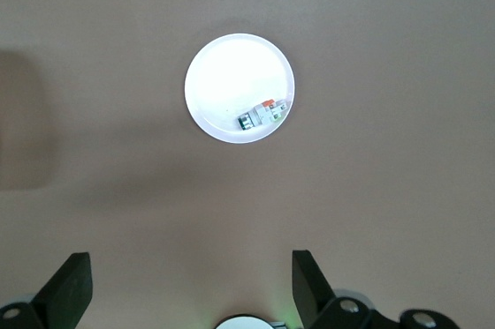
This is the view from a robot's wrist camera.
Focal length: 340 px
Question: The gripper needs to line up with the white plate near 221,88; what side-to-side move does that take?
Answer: 2.7 cm right.

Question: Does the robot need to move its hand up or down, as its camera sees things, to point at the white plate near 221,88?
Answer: Up.

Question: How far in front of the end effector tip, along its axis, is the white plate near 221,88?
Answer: 43.9 cm.

